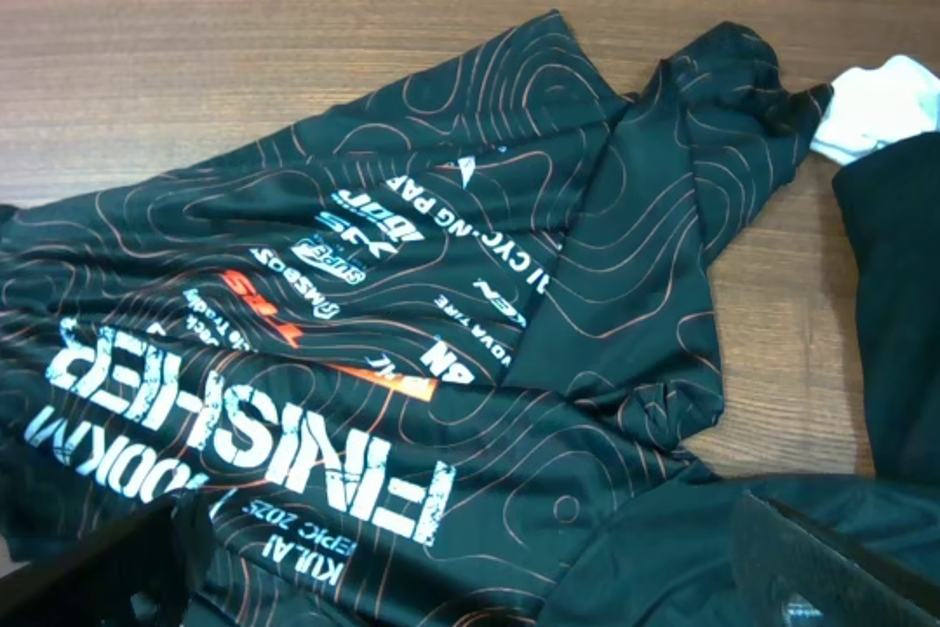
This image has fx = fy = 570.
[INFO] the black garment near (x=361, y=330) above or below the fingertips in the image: above
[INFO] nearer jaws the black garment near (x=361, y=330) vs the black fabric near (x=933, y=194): the black garment
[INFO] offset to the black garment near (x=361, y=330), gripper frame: left by 2.8 inches, then down by 3.6 inches, then forward by 10.0 inches
